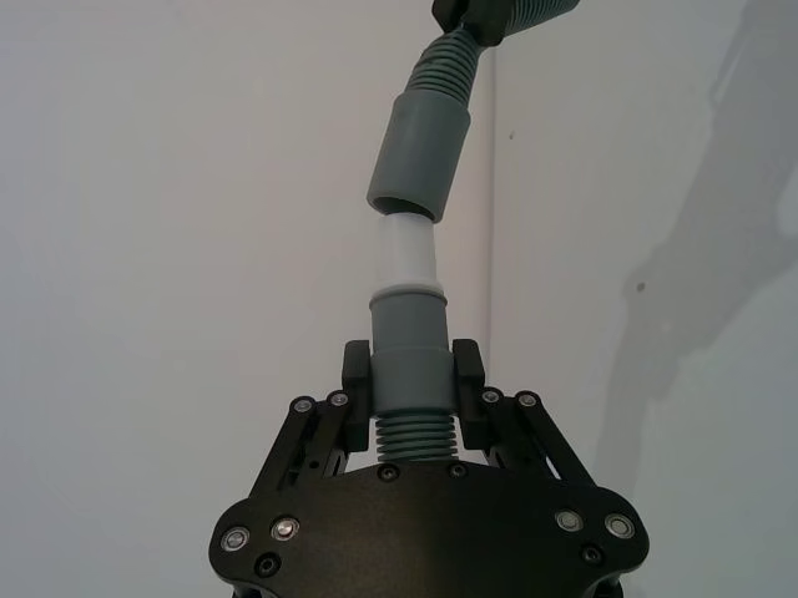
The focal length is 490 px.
required jaw opening for the collar: 1.1 inches
real length of the collar: 2.7 inches
the collar distance from viewpoint: 6.6 inches
